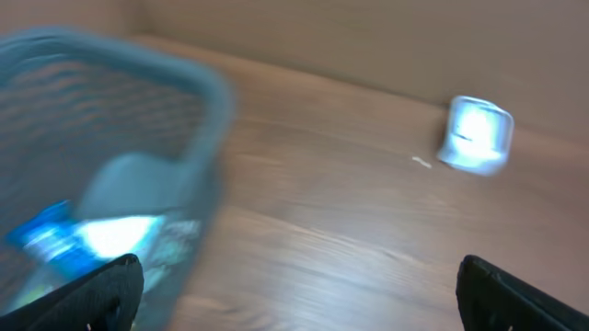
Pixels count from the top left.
Would you say the surface at 51,142 sits under 40 inches away from the camera? Write 1 for yes and 0 for no.
1
Would you say the surface at 273,307 sits under 13 inches away from the camera? Write 1 for yes and 0 for no.
0
Would you say the surface at 175,214 sits under 5.5 inches away from the camera? Write 1 for yes and 0 for no.
0
Would you say the surface at 463,187 sits under 40 inches away from the camera? Write 1 for yes and 0 for no.
1
Would you say the surface at 347,272 sits under 9 inches away from the camera? Write 1 for yes and 0 for no.
0
Would you say the surface at 179,214 sits under 20 inches away from the camera? Write 1 for yes and 0 for no.
1
